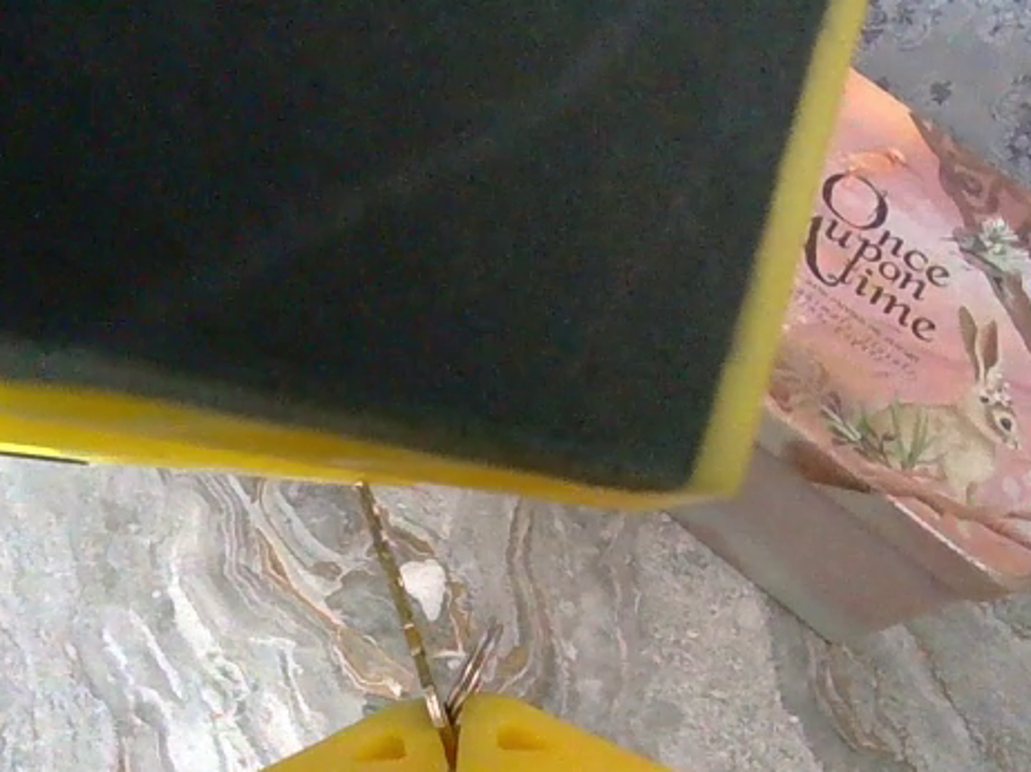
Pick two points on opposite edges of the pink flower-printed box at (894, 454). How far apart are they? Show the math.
Real size ~ 19.9 cm
Opposite edges: (826, 634), (1001, 175)
Size in pixels = sqrt((1001 - 826)**2 + (634 - 175)**2) = 491 px
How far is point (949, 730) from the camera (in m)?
0.330
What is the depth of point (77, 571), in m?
0.285
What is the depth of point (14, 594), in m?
0.277
